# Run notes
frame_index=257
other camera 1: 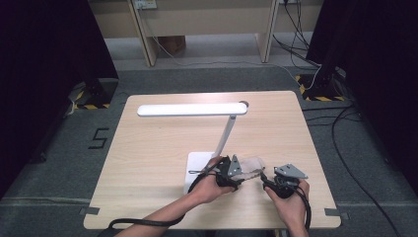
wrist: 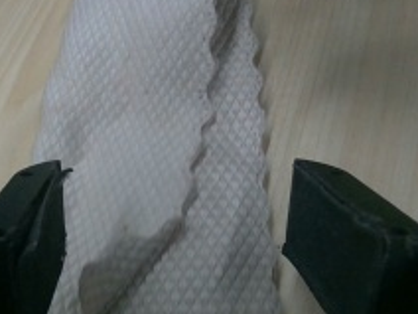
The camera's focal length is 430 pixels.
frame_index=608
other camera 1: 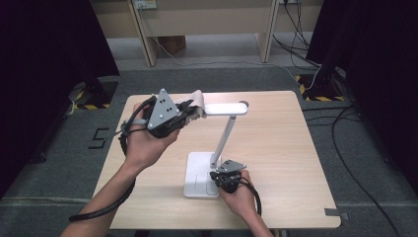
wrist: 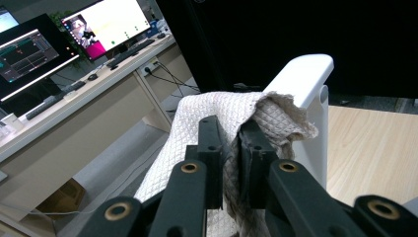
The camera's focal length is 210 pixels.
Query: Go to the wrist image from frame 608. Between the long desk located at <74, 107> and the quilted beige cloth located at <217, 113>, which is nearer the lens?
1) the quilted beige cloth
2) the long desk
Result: 1)
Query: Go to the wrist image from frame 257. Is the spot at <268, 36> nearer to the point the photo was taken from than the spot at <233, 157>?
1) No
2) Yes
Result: 1)
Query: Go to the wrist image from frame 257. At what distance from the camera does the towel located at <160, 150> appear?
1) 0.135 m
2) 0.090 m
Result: 1)
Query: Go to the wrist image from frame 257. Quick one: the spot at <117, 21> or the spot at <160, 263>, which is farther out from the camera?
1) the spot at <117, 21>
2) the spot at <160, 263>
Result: 1)
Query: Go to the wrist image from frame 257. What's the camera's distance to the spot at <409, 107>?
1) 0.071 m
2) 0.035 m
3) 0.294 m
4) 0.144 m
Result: 4)
